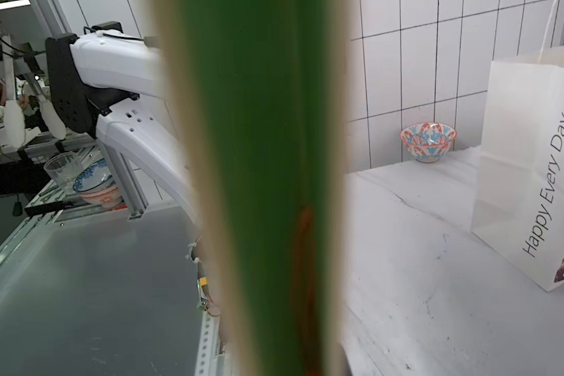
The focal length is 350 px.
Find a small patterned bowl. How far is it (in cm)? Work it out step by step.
Pixel: (428, 139)
Edge pixels: (403, 142), (452, 142)
Size in pixels = 452 - 403 = 49 px
Physical size ≈ 10.2 cm
Depth = focal length * physical size / size in pixels = 350 * 10.2 / 49 = 72.9 cm
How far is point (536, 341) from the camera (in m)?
0.412
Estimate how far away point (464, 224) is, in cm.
59.3
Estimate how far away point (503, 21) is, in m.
0.734
